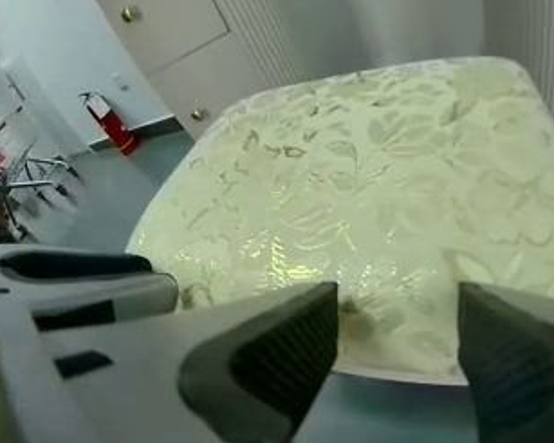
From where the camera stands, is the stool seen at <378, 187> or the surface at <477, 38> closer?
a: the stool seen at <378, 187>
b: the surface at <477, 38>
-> a
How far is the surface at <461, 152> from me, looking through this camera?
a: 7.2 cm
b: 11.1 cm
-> b
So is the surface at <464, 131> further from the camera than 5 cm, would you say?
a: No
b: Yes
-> b
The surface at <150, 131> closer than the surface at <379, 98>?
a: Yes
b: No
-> b
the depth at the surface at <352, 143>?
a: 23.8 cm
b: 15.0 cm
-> b
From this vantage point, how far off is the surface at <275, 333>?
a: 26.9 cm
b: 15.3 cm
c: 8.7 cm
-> c
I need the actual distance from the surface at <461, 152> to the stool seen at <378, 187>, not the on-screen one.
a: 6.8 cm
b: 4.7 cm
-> b
